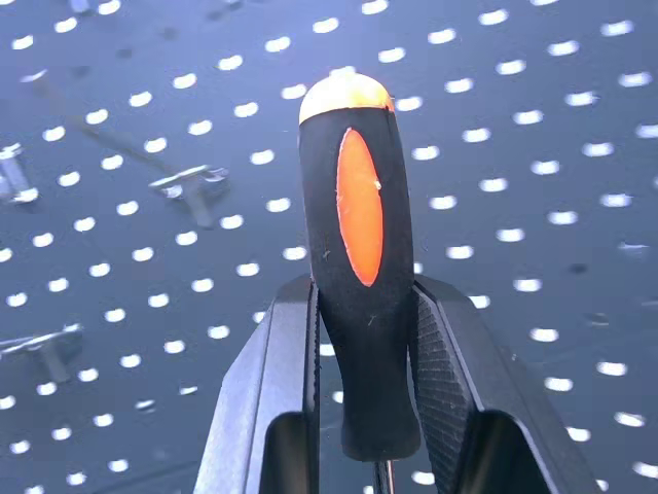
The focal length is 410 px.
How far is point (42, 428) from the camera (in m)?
0.179
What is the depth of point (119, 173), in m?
0.176
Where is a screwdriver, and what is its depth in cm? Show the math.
Position in the image: (351, 149)
Edge pixels: (318, 288), (413, 278)
Apparent span = sqrt((413 - 318)^2 + (288 - 278)^2) = 96 px
Physical span: about 2.1 cm
Distance from the camera = focal length * physical span / apparent span = 410 * 2.1 / 96 = 9.0 cm
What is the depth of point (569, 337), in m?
0.159
